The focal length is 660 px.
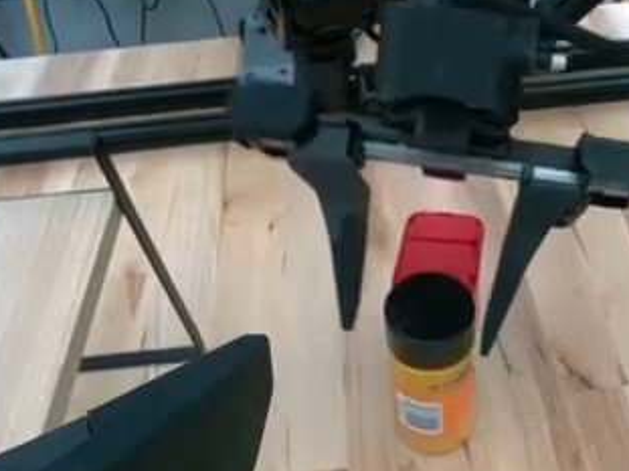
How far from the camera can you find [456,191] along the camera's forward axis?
1.716ft

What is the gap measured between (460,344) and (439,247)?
0.085m

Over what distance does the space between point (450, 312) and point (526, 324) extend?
0.143m

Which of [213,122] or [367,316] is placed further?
[213,122]

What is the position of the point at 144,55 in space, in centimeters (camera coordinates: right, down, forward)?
(-17.3, -18.8, 73.1)

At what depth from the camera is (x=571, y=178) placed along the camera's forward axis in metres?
0.258

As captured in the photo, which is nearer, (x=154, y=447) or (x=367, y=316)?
(x=154, y=447)

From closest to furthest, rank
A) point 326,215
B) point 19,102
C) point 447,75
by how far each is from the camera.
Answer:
1. point 447,75
2. point 326,215
3. point 19,102

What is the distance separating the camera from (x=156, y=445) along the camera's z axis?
0.074 meters

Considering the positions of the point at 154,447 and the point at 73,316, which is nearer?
the point at 154,447

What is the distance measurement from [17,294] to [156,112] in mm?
365

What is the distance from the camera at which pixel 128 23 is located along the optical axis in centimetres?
236.5

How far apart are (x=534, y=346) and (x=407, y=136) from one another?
20.0cm

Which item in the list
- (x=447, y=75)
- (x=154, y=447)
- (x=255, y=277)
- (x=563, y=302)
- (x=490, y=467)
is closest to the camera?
(x=154, y=447)

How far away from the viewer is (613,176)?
24.6cm

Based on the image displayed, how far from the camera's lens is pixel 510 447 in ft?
1.200

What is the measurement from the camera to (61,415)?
0.267 m

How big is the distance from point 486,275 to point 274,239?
16.5 centimetres

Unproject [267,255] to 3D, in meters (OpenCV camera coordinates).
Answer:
(-0.032, 0.015, 0.504)

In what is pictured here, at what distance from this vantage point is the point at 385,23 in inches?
9.94

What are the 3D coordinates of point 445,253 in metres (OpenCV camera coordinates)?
(0.076, 0.010, 0.369)

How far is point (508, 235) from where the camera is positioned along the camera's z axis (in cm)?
26.6

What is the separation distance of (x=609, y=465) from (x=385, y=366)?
0.486 ft
